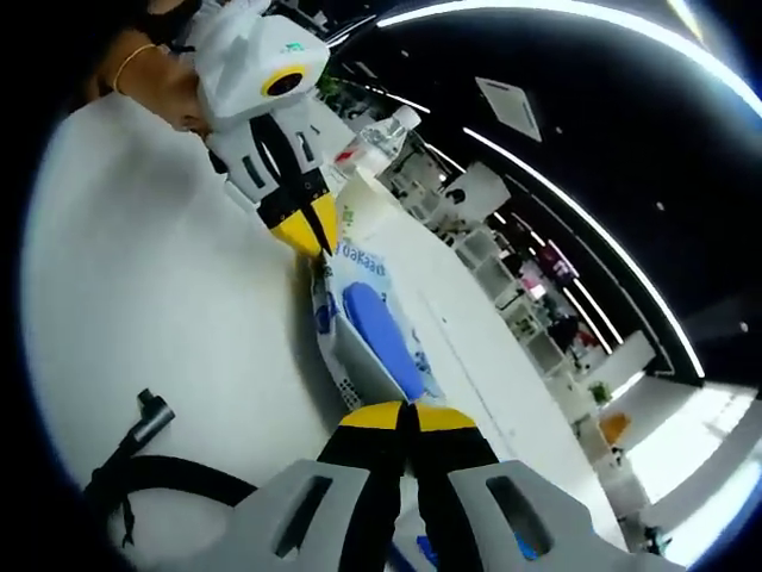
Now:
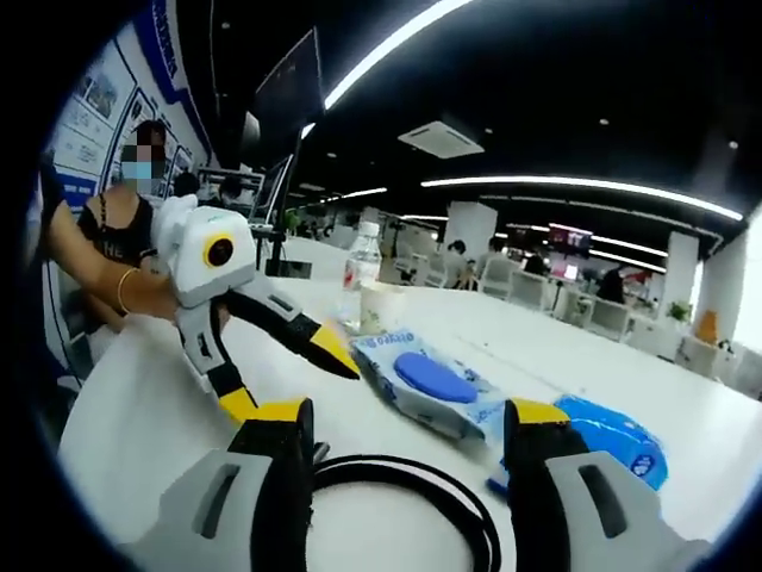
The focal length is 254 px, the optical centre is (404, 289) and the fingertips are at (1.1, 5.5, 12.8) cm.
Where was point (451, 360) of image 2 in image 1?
[409, 327]
